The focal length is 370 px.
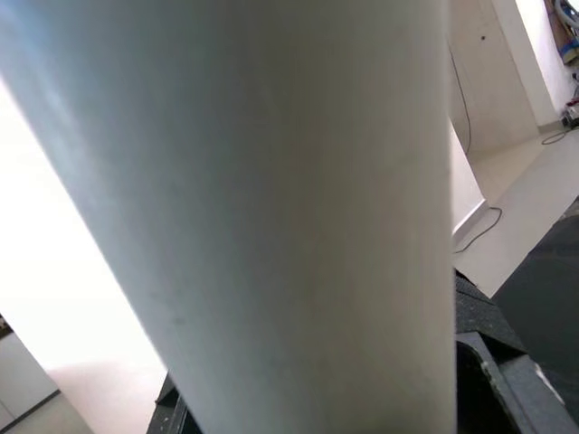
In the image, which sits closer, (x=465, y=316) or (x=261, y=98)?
(x=261, y=98)

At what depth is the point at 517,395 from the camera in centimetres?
5.8

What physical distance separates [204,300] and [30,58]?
3.5 cm

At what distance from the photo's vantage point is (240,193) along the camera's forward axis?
4.3 centimetres

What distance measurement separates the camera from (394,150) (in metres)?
0.045

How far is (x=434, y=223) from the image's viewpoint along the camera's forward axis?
0.052 metres

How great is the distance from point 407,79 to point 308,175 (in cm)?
1.7

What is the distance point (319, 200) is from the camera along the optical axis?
0.045 metres

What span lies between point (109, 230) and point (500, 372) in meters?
0.065

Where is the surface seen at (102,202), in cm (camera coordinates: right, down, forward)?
(-2.5, -0.1, 4.8)

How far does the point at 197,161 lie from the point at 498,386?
0.193ft

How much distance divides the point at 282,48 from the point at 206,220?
0.021 m

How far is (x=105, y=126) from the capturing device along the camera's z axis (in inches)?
1.64

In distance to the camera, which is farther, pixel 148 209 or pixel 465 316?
pixel 465 316

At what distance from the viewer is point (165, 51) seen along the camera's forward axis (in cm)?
3.8

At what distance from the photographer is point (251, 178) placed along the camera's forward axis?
43 mm

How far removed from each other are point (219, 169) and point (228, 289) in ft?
0.054

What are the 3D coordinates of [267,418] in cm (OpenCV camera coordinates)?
(-0.4, 3.5, 6.2)

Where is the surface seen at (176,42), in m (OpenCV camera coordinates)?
(-0.012, -0.017, 0.037)

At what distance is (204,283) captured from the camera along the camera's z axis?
1.93 inches
